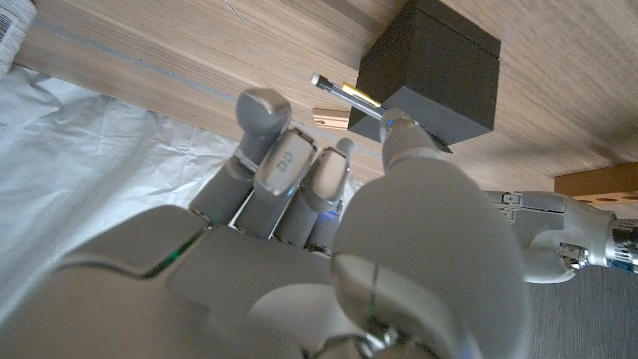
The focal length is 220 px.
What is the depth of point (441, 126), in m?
0.18
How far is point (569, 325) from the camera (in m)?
1.26
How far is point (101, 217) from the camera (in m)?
0.51
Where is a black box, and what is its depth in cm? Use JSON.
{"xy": [431, 64], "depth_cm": 16.0}
